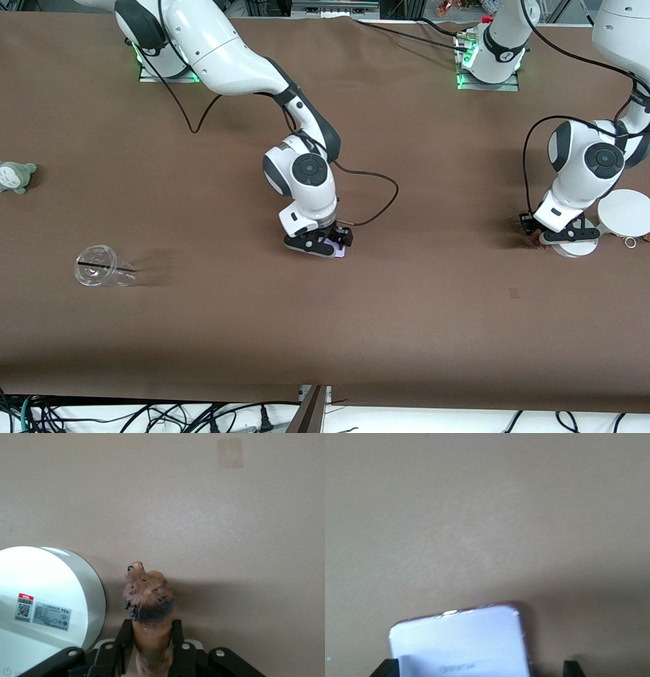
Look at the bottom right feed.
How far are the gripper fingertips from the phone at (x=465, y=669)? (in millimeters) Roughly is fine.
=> That's about 16mm.
